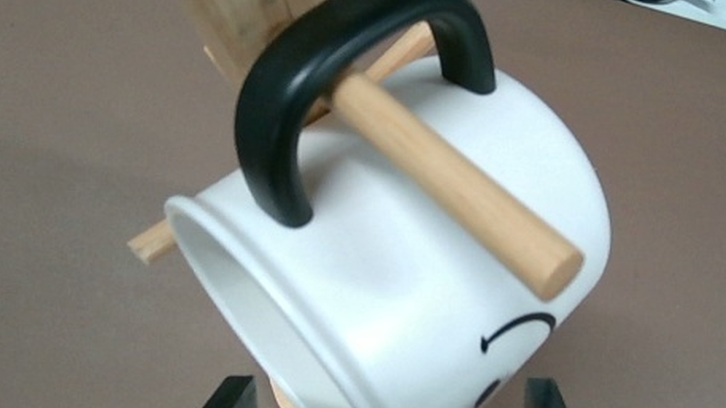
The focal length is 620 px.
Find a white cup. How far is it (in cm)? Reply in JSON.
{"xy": [382, 318], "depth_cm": 12.5}
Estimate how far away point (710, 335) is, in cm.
41.8
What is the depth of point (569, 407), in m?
0.402
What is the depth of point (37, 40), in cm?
47.4
